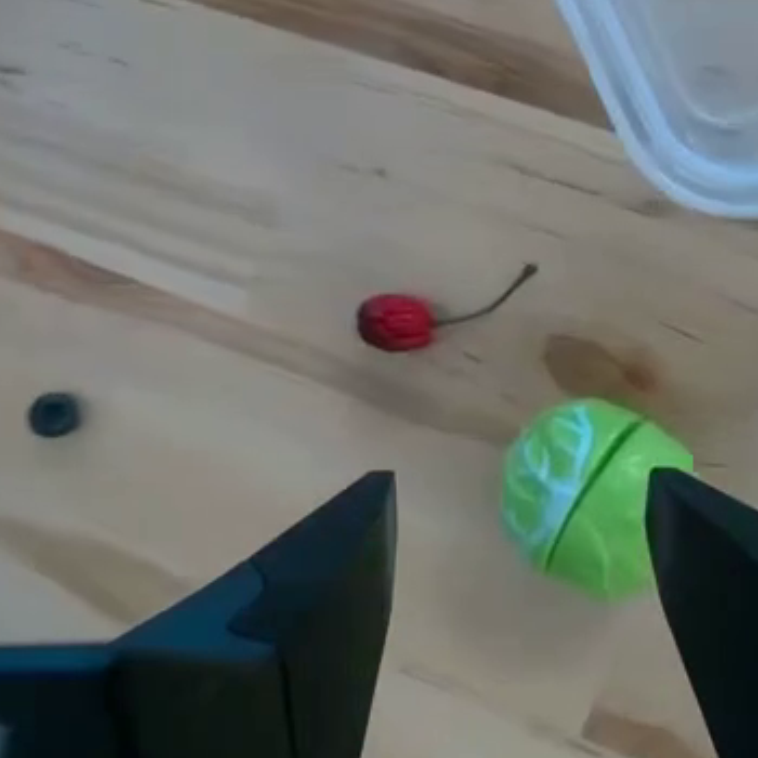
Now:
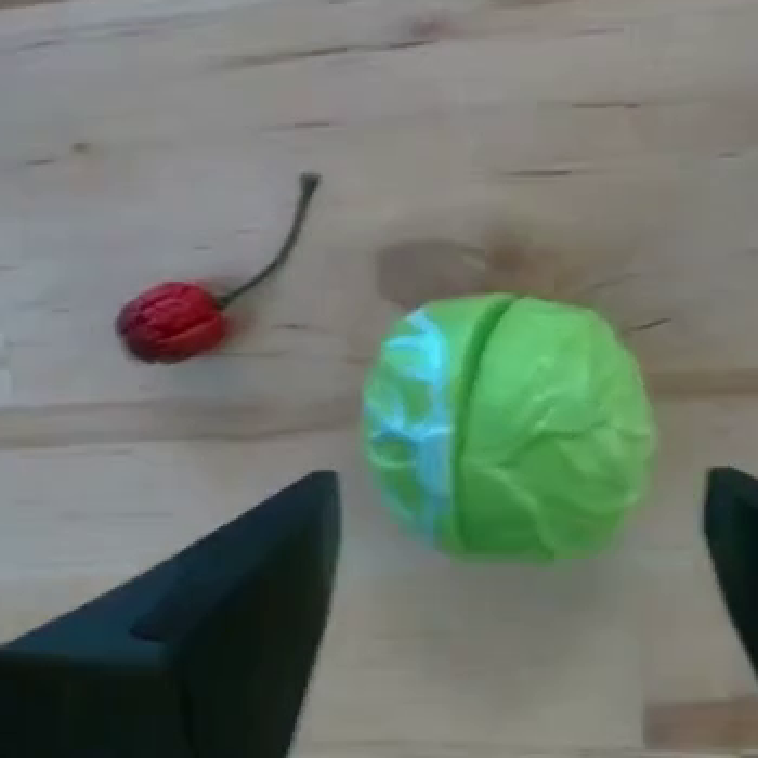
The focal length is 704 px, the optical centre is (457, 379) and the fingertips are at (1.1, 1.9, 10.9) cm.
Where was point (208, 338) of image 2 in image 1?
[416, 346]
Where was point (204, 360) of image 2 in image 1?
[401, 354]
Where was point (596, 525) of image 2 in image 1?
[634, 585]
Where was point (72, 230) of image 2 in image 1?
[343, 223]
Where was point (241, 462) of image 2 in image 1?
[390, 431]
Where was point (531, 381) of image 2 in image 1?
[638, 485]
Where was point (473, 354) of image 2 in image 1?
[609, 452]
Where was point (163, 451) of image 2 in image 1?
[333, 397]
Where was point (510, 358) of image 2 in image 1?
[630, 464]
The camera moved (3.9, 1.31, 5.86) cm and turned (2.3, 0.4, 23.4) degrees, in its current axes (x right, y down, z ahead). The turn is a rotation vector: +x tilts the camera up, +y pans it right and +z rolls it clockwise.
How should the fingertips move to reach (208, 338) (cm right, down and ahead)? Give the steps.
Match in image 1: (416, 346)
Lens distortion: small
Without the rotation = (416, 346) rotated by (-2.3, -0.4, -23.4) degrees = (407, 393)
Parallax in x = 407 - 208 = 199 px
Pixels from centre = 407 - 457 = -50 px
Depth = (focal length × move right - pixels from centre × move ahead) / parallax = (704 × 3.9 - (-50) × 5.86) / 199 = (2745.6 - (-293)) / 199 = 3038.6 / 199 = 15.3 cm
Right of the camera = (x - centre x) × depth / focal length = (208 - 457) × 15.3 / 704 = -5.4 cm
Down from the camera = (y - centre y) × depth / focal length = (338 - 379) × 15.3 / 704 = -0.9 cm
From the fingertips = (right, down, depth) - fingertips = (-5.4, -0.9, 15.3) - (1.1, 1.9, 10.9) = (-6.5, -2.8, 4.4) cm
Between the fingers? no
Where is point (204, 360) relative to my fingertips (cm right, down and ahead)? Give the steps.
Match in image 1: (401, 354)
Lens distortion: small
Without the rotation = (401, 354) rotated by (-2.3, -0.4, -23.4) degrees = (397, 407)
Parallax in x = 397 - 204 = 193 px
Pixels from centre = 397 - 457 = -60 px
Depth = (focal length × move right - pixels from centre × move ahead) / parallax = (704 × 3.9 - (-60) × 5.86) / 193 = (2745.6 - (-351.6)) / 193 = 3097.2 / 193 = 16.0 cm
Right of the camera = (x - centre x) × depth / focal length = (204 - 457) × 16.0 / 704 = -5.8 cm
Down from the camera = (y - centre y) × depth / focal length = (360 - 379) × 16.0 / 704 = -0.4 cm
From the fingertips = (right, down, depth) - fingertips = (-5.8, -0.4, 16.0) - (1.1, 1.9, 10.9) = (-6.9, -2.3, 5.1) cm
Between the fingers? no
